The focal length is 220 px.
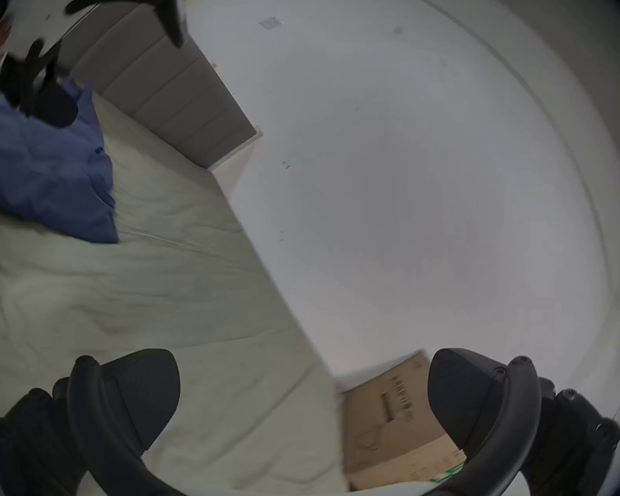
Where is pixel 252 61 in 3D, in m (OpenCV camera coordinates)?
(-0.421, -1.400, 1.264)

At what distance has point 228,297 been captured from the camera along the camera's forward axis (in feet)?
1.955

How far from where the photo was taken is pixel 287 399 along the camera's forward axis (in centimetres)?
52.1

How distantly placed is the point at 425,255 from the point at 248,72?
168.2 centimetres

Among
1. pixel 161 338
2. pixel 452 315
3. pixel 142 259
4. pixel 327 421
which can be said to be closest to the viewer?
pixel 161 338

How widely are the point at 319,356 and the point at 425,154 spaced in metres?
1.174

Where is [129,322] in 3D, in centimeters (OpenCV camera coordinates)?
(-28.8, 12.1, 26.9)

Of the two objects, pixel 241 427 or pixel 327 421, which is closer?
pixel 241 427

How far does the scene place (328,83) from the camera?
1.162 metres

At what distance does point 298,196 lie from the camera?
46.09 inches

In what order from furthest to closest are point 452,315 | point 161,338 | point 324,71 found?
point 324,71
point 452,315
point 161,338

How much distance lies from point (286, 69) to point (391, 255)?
1391 mm

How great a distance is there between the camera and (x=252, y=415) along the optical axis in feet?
1.234

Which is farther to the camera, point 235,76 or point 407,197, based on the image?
point 235,76

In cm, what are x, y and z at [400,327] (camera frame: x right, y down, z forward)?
(47.0, 41.1, 106.1)

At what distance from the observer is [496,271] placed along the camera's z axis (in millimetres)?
969

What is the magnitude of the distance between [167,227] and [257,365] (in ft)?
1.393

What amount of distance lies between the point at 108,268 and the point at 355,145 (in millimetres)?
1196

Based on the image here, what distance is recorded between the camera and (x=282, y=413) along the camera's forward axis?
46.3cm

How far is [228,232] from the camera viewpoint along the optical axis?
0.861m

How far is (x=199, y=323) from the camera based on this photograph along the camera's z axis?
42.8 centimetres

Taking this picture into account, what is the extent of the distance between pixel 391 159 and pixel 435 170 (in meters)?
0.252

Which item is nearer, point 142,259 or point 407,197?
point 142,259
